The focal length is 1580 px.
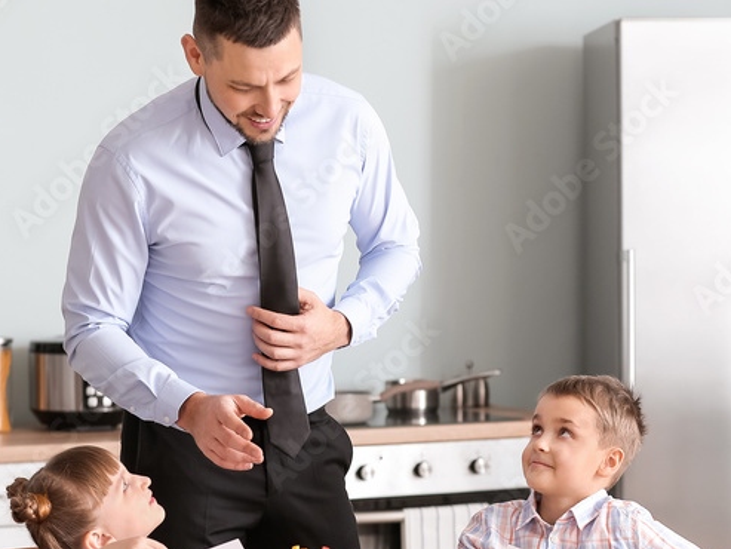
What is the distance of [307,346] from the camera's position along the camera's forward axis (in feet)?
6.94

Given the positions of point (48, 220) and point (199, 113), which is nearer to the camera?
point (199, 113)

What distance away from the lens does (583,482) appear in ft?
7.05

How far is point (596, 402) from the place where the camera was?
85.8 inches

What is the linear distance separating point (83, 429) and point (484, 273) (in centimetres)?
122

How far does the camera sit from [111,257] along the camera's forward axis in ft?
7.18

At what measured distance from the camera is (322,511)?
2228 mm

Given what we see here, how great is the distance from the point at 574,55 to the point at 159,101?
229cm

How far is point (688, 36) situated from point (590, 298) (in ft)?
2.59

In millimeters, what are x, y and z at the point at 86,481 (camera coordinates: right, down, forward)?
(-336, 249, 1930)

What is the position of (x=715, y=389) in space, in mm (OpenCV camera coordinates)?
(881, 290, 3956)

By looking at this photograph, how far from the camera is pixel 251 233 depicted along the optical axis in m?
2.21

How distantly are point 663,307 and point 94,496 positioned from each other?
2.28m

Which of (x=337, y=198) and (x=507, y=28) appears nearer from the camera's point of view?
(x=337, y=198)

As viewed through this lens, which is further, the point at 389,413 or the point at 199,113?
the point at 389,413

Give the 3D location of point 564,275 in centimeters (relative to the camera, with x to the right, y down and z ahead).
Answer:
(55, 0, 437)

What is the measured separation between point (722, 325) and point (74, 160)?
5.48ft

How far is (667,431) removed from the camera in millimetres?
3939

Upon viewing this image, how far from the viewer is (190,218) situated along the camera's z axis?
2199 millimetres

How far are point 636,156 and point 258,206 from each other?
1915mm

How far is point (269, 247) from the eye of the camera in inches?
86.2
